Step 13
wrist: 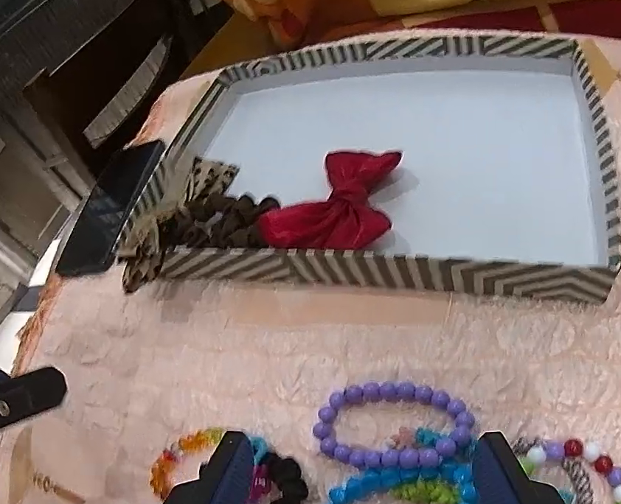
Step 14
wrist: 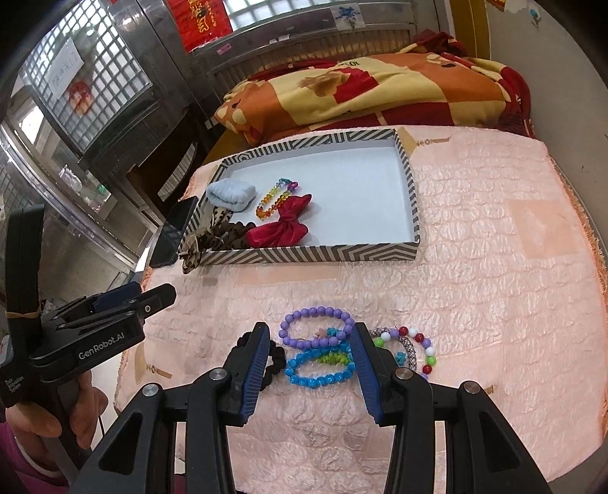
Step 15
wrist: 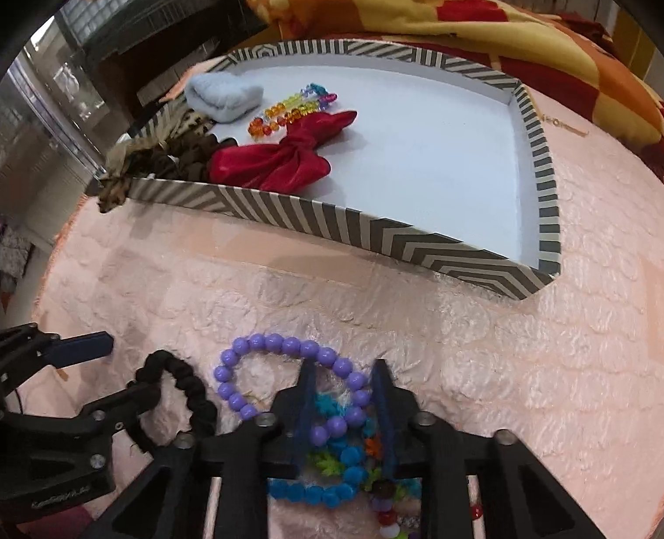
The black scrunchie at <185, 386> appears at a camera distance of 0.117 meters.
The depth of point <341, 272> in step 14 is 0.261 meters.
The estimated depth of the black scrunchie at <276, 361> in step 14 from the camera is 0.227 meters.
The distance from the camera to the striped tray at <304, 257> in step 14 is 0.266 meters.
